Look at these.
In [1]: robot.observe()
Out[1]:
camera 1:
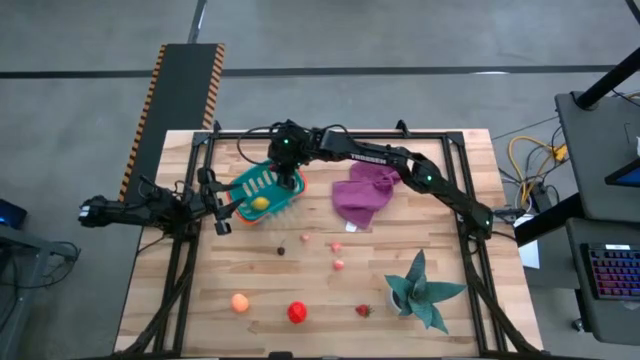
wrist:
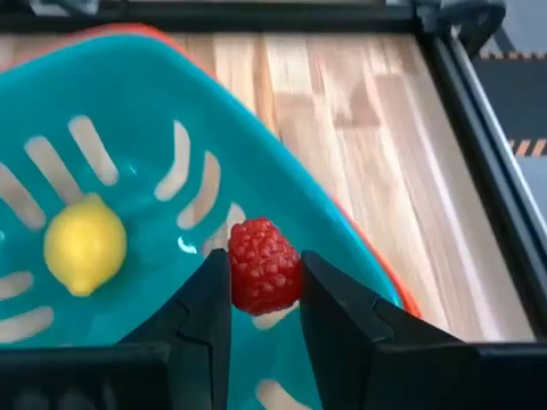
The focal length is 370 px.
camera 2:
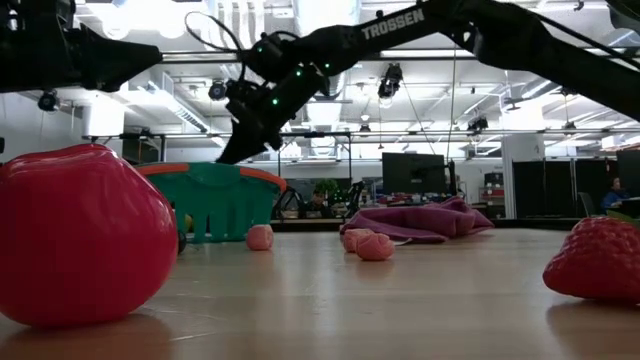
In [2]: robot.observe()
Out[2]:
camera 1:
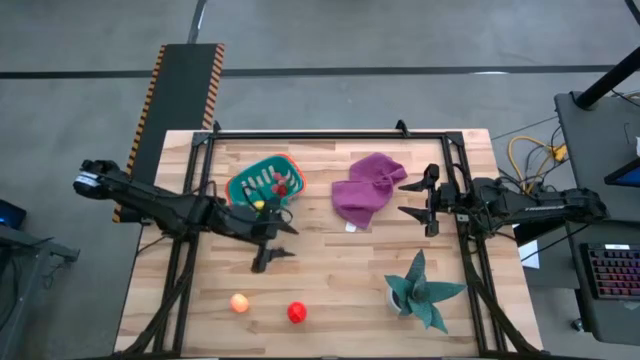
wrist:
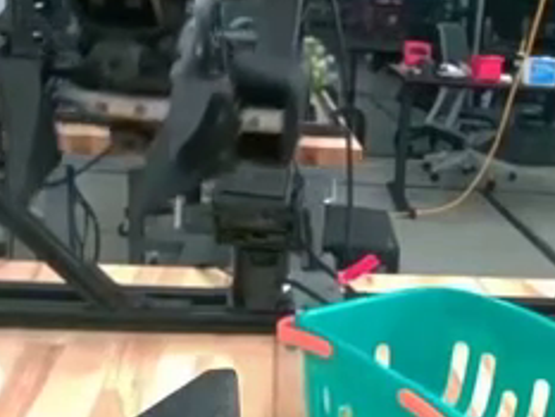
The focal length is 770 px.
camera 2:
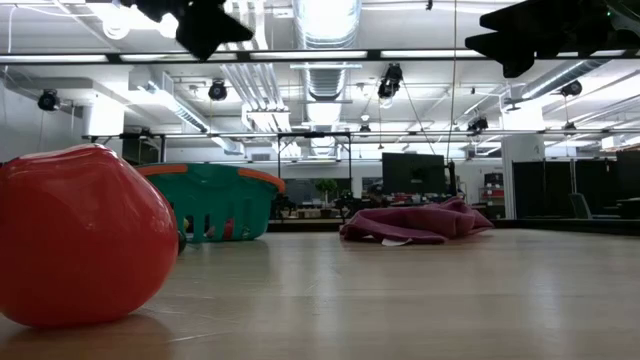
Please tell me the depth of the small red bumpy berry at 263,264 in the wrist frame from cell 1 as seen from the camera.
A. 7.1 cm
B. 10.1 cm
B.
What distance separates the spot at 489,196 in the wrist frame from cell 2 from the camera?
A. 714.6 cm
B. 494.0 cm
B.
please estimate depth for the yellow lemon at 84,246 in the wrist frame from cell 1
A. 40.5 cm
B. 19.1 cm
B.
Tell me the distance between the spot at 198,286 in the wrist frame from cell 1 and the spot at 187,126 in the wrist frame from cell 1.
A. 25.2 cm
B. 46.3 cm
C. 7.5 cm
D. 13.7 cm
D.
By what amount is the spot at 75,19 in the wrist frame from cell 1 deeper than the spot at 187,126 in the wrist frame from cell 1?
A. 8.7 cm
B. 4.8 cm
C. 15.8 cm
A.
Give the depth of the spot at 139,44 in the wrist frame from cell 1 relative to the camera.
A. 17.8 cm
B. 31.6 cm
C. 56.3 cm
A.
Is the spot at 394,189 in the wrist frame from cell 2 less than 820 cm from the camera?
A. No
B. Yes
B.
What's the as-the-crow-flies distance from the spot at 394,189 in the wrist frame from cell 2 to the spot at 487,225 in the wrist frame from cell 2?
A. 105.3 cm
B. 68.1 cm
B.
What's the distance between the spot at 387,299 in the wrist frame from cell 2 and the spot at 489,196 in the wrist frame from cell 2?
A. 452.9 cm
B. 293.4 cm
A.
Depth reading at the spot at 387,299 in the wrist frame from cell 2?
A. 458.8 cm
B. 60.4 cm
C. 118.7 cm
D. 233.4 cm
B.
